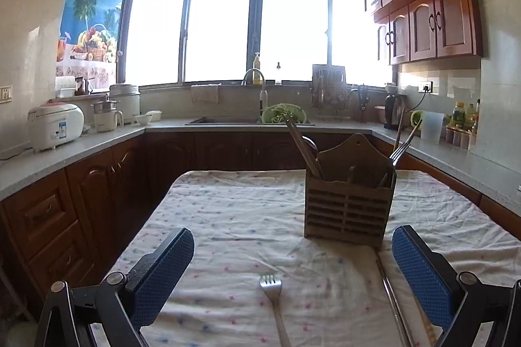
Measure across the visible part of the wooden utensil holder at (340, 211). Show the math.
Real size ≈ 14.4 cm
Edges: (304, 205), (390, 208)
Size in the image = √((390 − 304)² + (208 − 205)²) = 86 px
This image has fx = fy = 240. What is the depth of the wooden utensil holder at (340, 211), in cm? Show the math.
Depth = focal length × real size / size in the image = 240 × 14.4 / 86 = 40.2 cm
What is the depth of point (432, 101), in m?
1.537
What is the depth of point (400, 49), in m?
1.474
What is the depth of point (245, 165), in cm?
143.5
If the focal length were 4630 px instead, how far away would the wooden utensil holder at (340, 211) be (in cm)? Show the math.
Depth = focal length × real size / size in the image = 4630 × 14.4 / 86 = 775.3 cm
